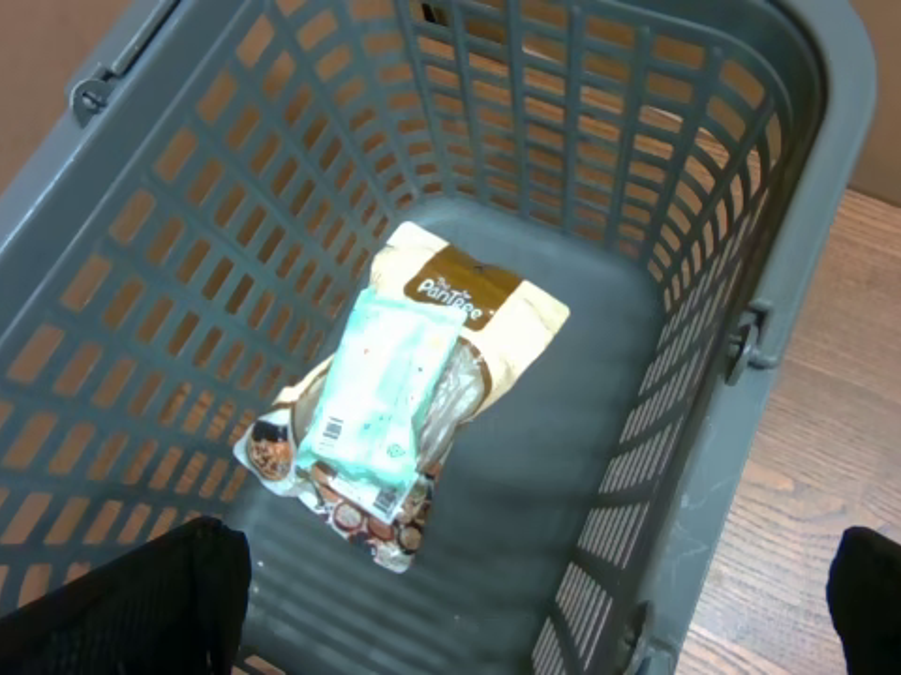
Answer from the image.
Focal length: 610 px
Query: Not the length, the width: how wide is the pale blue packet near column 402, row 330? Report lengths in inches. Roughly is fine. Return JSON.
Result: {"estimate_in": 3}
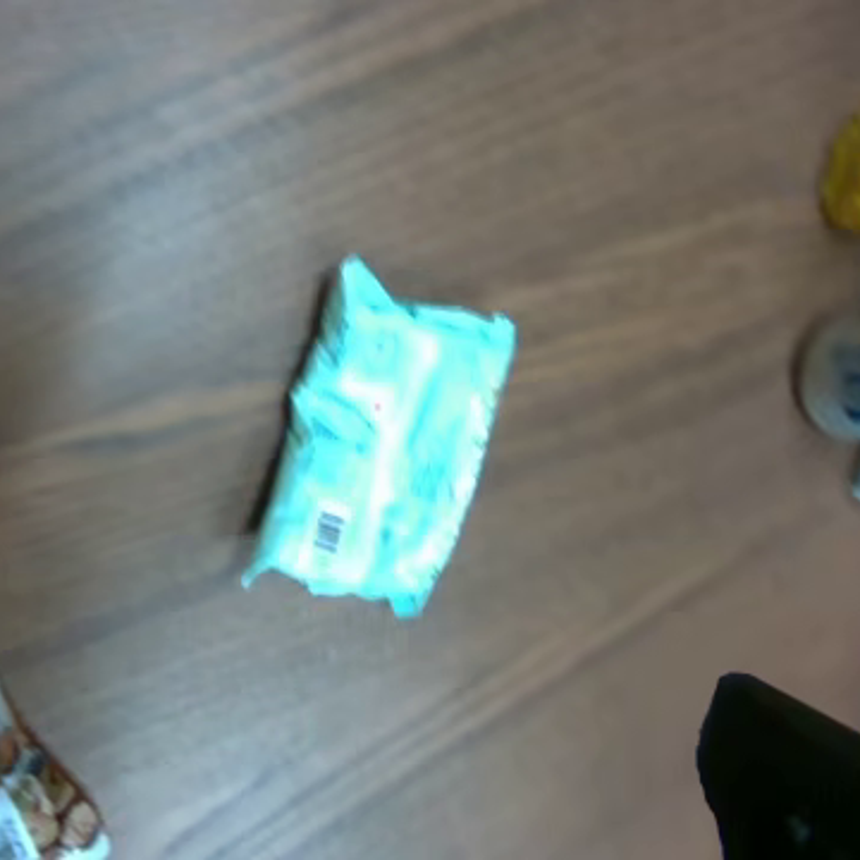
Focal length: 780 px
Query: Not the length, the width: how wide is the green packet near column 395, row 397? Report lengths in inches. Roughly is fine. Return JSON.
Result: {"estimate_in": 3}
